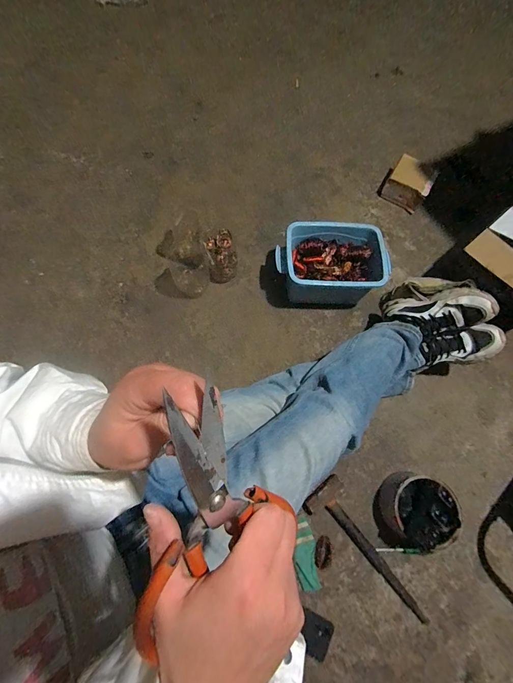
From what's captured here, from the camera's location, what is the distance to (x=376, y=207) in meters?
1.041

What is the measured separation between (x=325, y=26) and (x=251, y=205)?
998mm

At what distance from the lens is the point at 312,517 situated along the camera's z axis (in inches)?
30.31

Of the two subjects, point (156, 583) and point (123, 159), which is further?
point (123, 159)

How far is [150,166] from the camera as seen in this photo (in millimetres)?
1091

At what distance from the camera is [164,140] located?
1131 millimetres

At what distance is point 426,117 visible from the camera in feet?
3.760

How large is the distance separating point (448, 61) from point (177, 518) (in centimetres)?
170.7

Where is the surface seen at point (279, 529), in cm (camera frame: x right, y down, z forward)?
(1.5, 12.4, 20.5)

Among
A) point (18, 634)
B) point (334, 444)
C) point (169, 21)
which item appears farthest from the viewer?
point (169, 21)

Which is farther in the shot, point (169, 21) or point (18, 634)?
point (169, 21)

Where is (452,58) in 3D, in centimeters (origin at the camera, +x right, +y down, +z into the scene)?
(73.6, -106.5, 117.4)

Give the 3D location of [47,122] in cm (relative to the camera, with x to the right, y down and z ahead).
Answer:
(-76.5, -80.5, 114.6)

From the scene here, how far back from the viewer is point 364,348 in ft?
2.297

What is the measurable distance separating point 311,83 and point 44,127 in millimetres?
1037

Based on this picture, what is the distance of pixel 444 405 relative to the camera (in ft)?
2.751

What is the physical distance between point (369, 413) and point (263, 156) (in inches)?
38.52

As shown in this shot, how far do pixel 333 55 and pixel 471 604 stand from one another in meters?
1.863

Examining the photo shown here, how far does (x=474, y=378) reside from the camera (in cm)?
84.6

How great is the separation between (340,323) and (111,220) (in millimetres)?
797

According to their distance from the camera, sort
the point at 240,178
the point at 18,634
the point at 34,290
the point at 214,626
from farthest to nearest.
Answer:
the point at 240,178 > the point at 34,290 > the point at 18,634 > the point at 214,626

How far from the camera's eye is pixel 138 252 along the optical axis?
97.4cm

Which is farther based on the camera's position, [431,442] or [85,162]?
[85,162]
